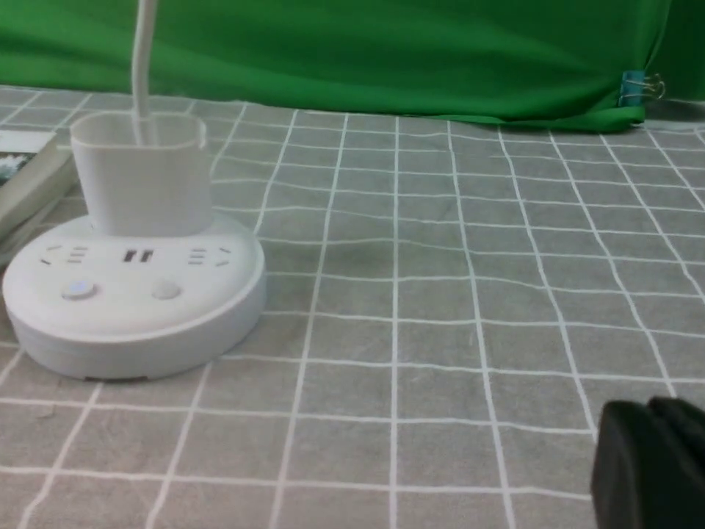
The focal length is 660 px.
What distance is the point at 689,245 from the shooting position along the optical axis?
482mm

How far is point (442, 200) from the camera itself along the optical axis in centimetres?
52.3

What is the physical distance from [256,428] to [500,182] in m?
0.322

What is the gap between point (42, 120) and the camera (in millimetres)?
617

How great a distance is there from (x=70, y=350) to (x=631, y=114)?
0.549 m

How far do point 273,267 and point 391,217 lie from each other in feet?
0.350

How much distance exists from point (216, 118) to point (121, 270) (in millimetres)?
299

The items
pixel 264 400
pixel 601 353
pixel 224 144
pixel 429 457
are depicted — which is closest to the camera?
pixel 429 457

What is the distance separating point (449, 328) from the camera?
0.392 metres

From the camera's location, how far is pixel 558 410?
338 millimetres

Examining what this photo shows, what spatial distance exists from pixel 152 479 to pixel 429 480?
0.400ft

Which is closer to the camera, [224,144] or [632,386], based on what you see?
[632,386]

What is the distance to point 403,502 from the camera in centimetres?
29.0

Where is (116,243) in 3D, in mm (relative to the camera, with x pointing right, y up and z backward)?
(-135, 12, -395)

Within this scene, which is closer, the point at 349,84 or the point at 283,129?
the point at 283,129

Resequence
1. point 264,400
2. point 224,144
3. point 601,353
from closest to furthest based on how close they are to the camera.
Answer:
point 264,400 < point 601,353 < point 224,144

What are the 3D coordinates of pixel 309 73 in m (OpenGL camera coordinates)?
(-0.042, 0.190, -0.673)

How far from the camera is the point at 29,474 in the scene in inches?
11.78

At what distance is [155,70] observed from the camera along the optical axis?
26.69 inches

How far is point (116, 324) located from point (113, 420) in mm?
46

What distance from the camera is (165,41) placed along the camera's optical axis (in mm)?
674

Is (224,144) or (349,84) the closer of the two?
(224,144)

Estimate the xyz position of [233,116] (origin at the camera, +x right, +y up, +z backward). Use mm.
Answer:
(-112, 140, -642)
